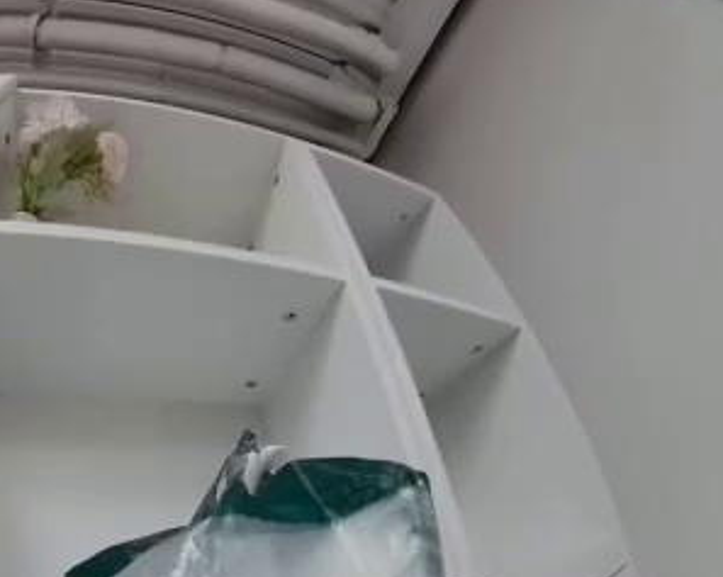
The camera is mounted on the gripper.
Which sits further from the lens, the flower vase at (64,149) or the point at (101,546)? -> The flower vase at (64,149)
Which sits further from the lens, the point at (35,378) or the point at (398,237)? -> The point at (398,237)
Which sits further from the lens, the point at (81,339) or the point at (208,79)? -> The point at (208,79)
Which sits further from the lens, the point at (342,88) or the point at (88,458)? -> The point at (342,88)
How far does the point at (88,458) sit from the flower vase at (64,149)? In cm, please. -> Roughly 36.5cm
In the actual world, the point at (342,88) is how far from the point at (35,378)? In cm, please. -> Roughly 114.8cm
